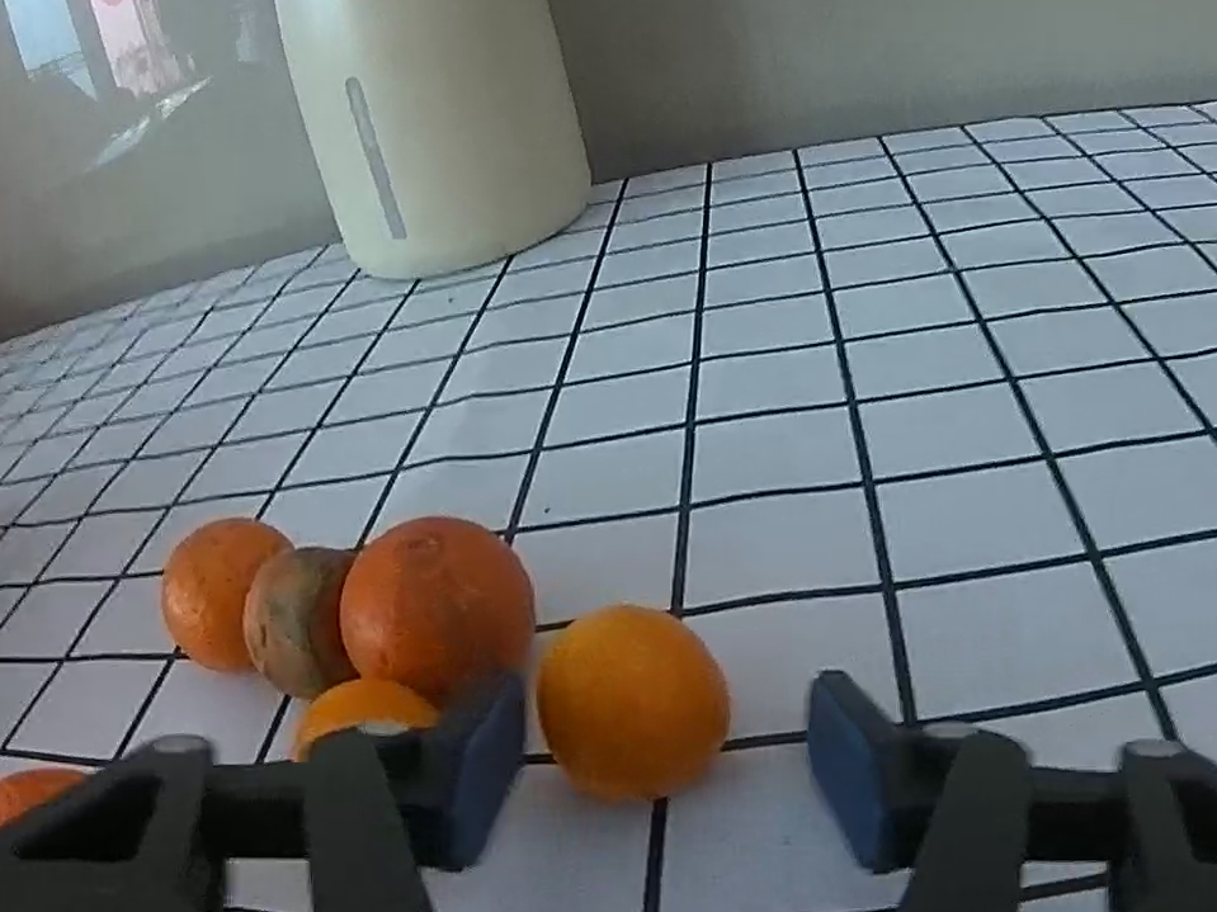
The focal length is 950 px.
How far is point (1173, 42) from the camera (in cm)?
46.3
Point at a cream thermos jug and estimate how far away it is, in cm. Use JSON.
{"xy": [419, 37], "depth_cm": 37.9}
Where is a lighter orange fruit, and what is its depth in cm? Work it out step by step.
Location: (630, 695)
Edge pixels: (633, 606), (633, 798)
Size in pixels = 798 - 606 = 192 px
True size ≈ 3.4 cm
Distance = focal length * true size / size in pixels = 950 * 3.4 / 192 = 16.8 cm
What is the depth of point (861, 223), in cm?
38.6
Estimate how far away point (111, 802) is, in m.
0.08
